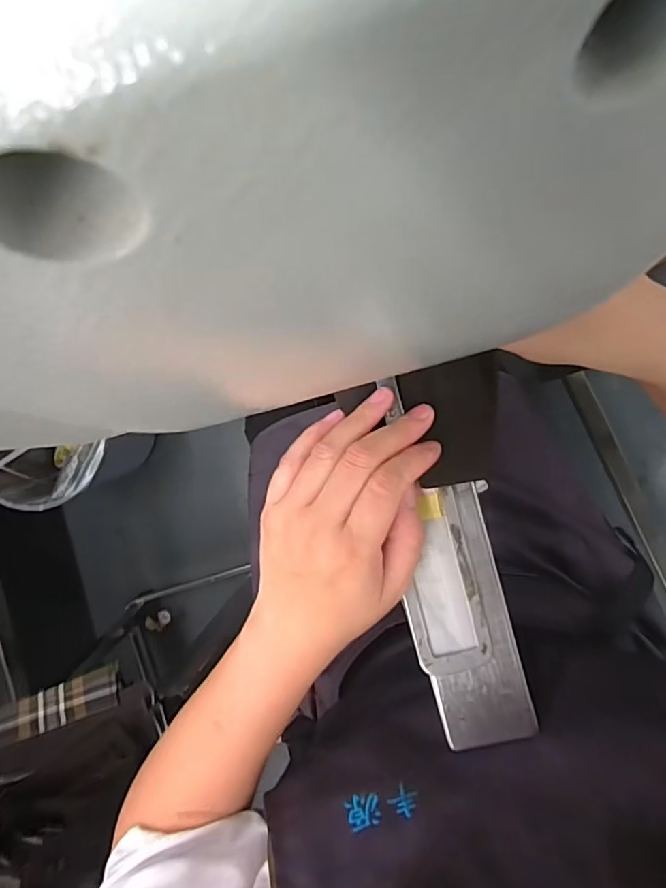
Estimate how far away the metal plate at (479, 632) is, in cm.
28.9
